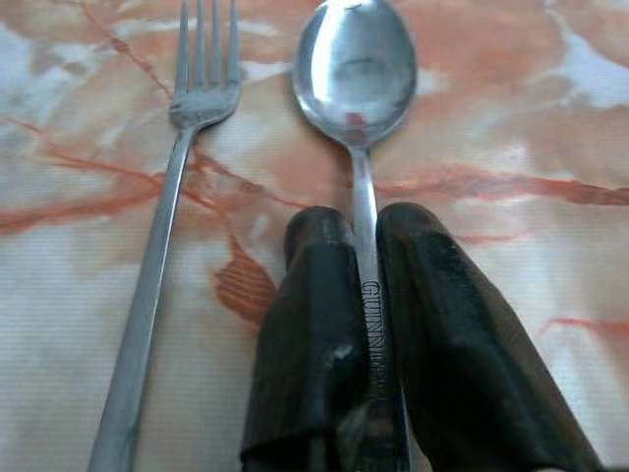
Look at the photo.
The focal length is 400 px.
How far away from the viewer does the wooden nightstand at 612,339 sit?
The camera can't see the wooden nightstand from here.
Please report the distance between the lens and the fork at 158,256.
10 cm
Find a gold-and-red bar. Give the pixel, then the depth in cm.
This image doesn't seem to have a gold-and-red bar in it.
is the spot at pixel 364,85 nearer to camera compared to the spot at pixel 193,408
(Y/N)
N
